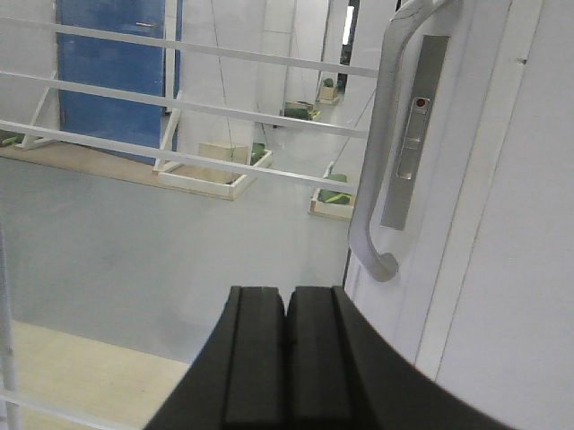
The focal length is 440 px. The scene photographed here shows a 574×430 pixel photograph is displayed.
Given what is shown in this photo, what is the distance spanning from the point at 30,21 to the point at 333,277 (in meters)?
0.513

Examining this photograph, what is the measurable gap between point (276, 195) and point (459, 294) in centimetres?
24.8

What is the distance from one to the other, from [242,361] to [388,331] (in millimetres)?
507

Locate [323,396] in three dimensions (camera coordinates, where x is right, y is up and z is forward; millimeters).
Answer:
(7, -34, 77)

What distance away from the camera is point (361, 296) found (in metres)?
0.555

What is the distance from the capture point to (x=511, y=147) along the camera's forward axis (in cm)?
47.3

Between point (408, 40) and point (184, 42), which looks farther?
point (184, 42)

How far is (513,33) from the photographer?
444 mm

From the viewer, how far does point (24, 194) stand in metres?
0.638

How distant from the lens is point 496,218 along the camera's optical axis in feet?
1.623

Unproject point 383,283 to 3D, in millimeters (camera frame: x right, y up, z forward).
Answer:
(118, -103, 533)

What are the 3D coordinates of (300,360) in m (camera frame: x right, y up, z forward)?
(0.003, -0.031, 0.086)

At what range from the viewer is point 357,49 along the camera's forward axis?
49.8 cm

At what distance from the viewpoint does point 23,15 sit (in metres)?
0.557

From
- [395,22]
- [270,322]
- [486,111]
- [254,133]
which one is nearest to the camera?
[270,322]

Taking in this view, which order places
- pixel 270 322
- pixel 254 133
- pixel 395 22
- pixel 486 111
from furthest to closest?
1. pixel 254 133
2. pixel 486 111
3. pixel 395 22
4. pixel 270 322

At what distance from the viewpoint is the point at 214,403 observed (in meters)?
0.074

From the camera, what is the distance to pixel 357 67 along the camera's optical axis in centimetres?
50.2

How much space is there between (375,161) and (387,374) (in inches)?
15.51

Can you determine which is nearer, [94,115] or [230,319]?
[230,319]

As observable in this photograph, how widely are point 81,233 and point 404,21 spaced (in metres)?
0.506

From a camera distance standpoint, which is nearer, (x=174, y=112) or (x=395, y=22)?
(x=395, y=22)

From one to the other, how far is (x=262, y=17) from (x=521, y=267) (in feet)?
1.317
